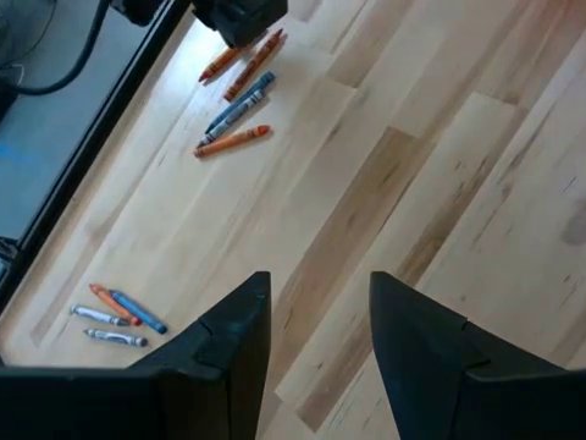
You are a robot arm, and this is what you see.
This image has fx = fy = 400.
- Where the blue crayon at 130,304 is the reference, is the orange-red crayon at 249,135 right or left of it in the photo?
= right
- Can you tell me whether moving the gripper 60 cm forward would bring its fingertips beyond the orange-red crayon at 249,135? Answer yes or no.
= Yes
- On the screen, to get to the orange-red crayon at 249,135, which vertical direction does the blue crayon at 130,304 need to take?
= up
